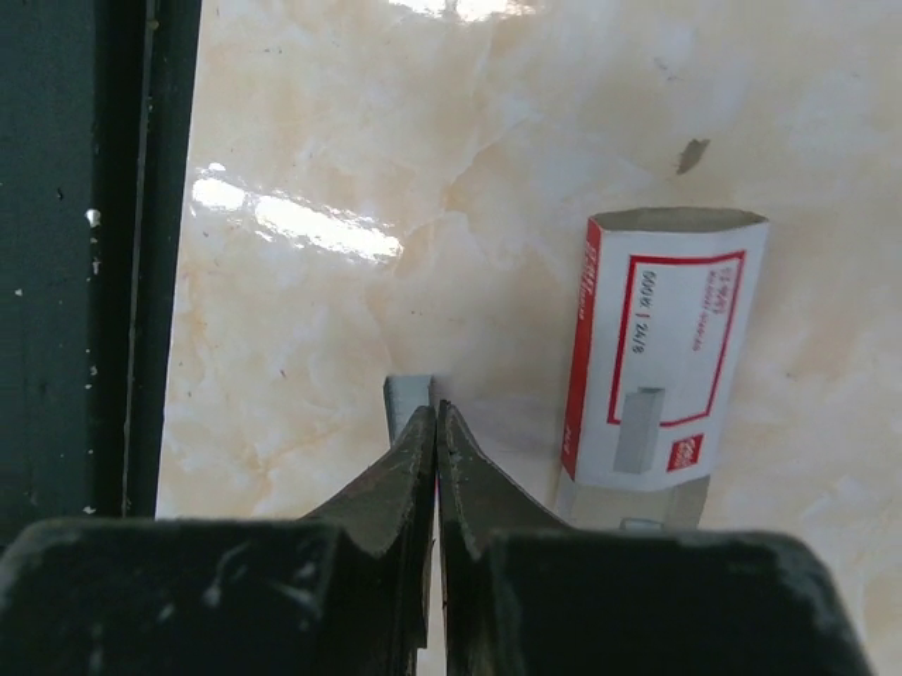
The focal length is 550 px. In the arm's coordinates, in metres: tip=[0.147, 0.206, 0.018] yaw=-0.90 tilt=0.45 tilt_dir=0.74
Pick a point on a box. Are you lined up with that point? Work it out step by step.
Box: pixel (668, 273)
Where the gripper would land: (438, 402)
Offset right in the image ≈ 0.049 m
Offset up in the image ≈ 0.047 m
Image right, in the arm's axes = (cos(yaw), sin(yaw)) = (cos(-0.90), sin(-0.90)) = (0.622, -0.783)
Image up, in the arm's axes = (-sin(yaw), cos(yaw)) = (0.783, 0.622)
Move = offset right × image right + offset up × image up = 0.049 × (0.622, -0.783) + 0.047 × (0.783, 0.622) = (0.067, -0.009) m
Goal = tip + move = (0.147, 0.206) + (0.067, -0.009) = (0.214, 0.197) m
Length of the move = √(0.067² + (-0.009)²) = 0.068 m
Lined up (within 0.02 m)? 0.068 ≥ 0.02, so no
